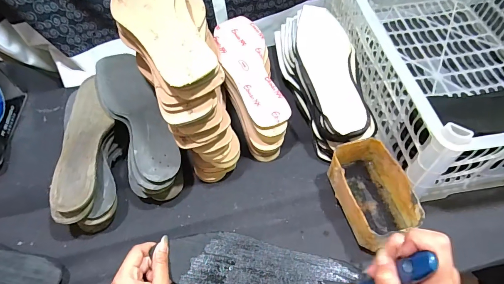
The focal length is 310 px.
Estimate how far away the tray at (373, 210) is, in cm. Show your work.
Endpoints: (339, 145), (385, 241)
True size ≈ 13.8 cm
Apparent size = √((385 − 339)² + (241 − 145)²) = 106 px
Distance from the camera = focal length × true size ÷ apparent size = 310 × 13.8 ÷ 106 = 40.4 cm
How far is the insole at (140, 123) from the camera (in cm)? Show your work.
Endpoints: (106, 57), (171, 178)
True size ≈ 20.3 cm
Apparent size = √((171 − 106)² + (178 − 57)²) = 137 px
Distance from the camera = focal length × true size ÷ apparent size = 310 × 20.3 ÷ 137 = 45.9 cm
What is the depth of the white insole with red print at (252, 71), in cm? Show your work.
Endpoints: (230, 18), (271, 127)
True size ≈ 18.7 cm
Apparent size = √((271 − 230)² + (127 − 18)²) = 116 px
Distance from the camera = focal length × true size ÷ apparent size = 310 × 18.7 ÷ 116 = 50.0 cm
